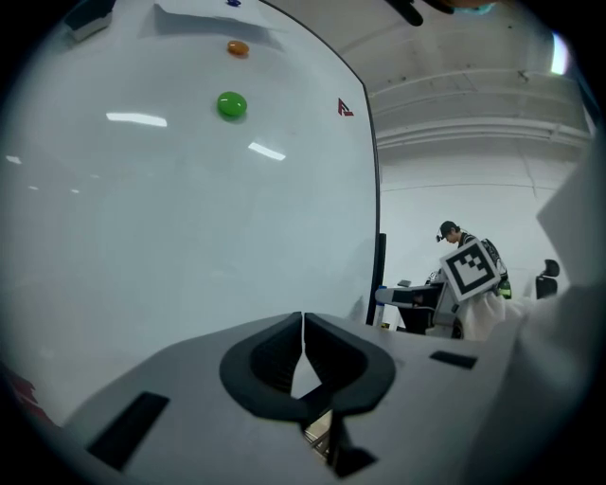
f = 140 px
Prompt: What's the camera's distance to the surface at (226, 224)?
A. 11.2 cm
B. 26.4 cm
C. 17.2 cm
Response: A

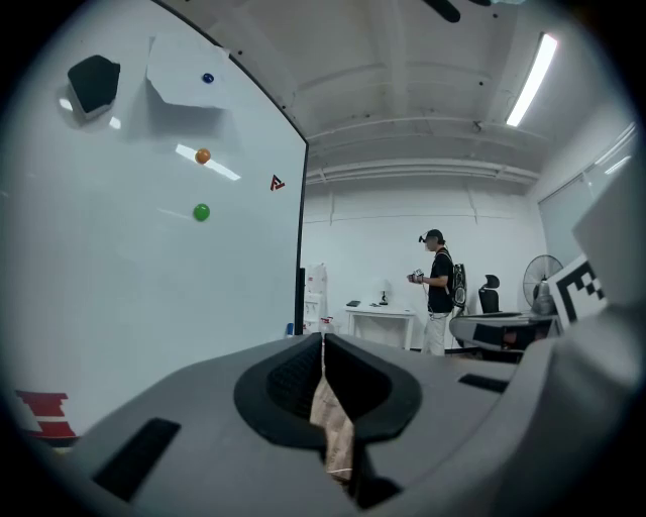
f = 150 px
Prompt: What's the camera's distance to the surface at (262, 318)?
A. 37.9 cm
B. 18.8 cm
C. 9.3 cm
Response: A

